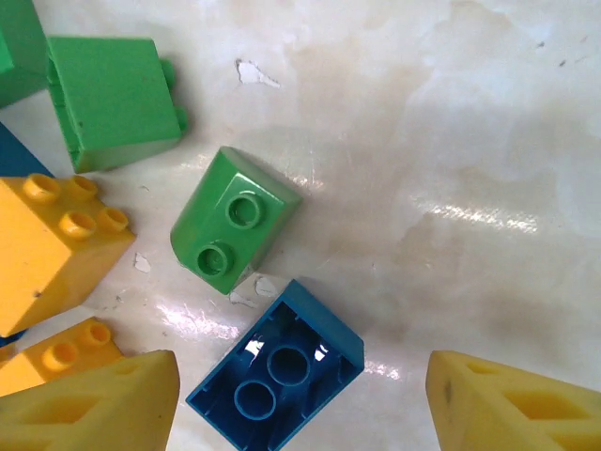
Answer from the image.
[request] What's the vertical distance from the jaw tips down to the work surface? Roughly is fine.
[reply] Roughly 0.04 metres.
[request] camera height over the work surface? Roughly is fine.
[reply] Roughly 0.12 metres.
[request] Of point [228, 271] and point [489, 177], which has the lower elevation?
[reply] Point [489, 177].
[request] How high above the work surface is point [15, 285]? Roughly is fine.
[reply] Roughly 0.03 metres.
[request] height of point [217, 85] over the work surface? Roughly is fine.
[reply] Roughly 0.00 metres.
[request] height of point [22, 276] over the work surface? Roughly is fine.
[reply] Roughly 0.03 metres.
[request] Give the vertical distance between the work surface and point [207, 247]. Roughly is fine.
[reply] Roughly 0.03 metres.
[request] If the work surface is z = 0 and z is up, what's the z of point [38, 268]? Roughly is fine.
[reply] Roughly 0.03 metres.
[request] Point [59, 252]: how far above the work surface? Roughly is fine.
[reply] Roughly 0.03 metres.
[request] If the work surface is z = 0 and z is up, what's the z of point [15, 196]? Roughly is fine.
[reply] Roughly 0.03 metres.
